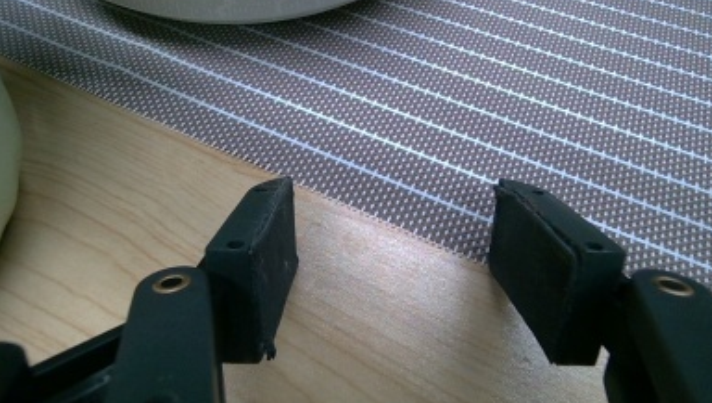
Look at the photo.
Q: Say the depth of point (160, 149). Measure in cm. Round it. Reply in plain English.
A: Depth: 12 cm.
Q: How far back from point (247, 327) is point (102, 173) along the optical axis? Measure in cm. Round it. Reply in plain English.
A: 5 cm farther.
Q: the camera and point (531, 322) more than 10 cm apart? Reply YES or NO.
A: NO
Q: Find the depth of point (592, 10). Measure in cm. Round it. Reply in plain English.
A: Its depth is about 16 cm.
Q: distance camera point (99, 184)
Measure in cm. Round it. Reply in plain English.
A: Its depth is about 12 cm.
